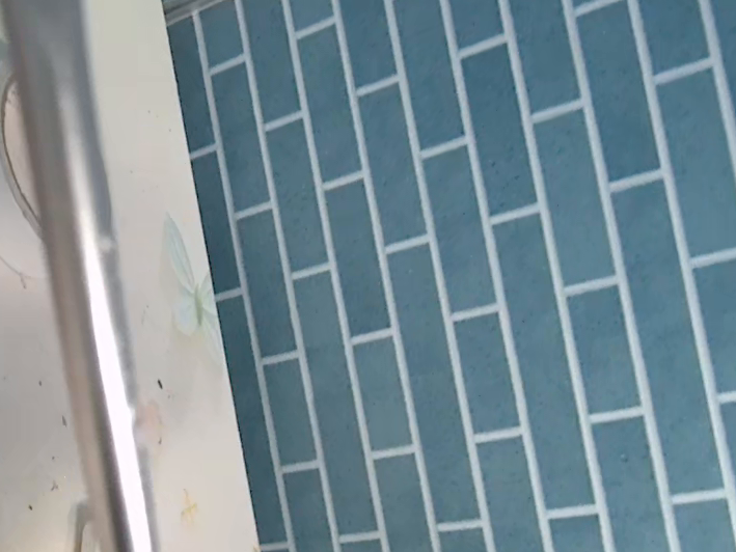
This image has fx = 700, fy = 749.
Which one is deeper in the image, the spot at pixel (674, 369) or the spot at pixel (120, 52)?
The spot at pixel (674, 369)

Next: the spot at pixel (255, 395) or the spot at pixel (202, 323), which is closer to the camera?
The spot at pixel (202, 323)

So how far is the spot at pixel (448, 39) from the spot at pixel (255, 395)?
31.6cm

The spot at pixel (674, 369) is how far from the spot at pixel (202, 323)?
34.5cm

